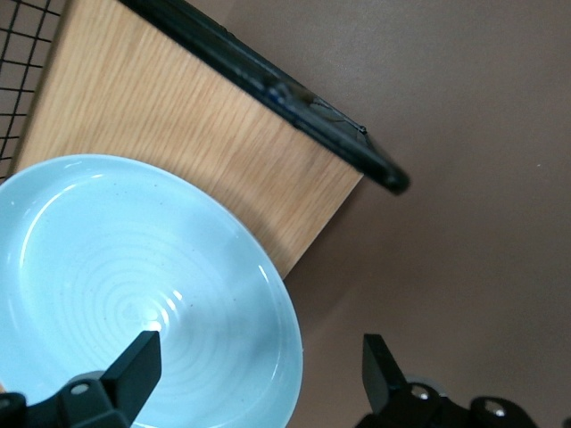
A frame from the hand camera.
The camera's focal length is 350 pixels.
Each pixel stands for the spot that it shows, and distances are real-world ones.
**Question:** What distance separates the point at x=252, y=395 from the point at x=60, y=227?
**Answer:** Approximately 13.6 cm

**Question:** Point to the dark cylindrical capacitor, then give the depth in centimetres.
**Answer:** No dark cylindrical capacitor in view, so I can't say.

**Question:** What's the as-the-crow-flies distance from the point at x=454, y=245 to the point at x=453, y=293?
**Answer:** Approximately 4.8 cm

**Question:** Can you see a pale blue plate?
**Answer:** Yep

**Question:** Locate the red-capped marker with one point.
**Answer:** There isn't a red-capped marker in this view.

